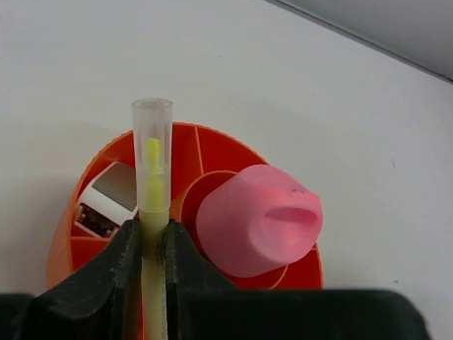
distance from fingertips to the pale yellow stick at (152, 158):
3 cm
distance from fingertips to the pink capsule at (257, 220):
4 cm
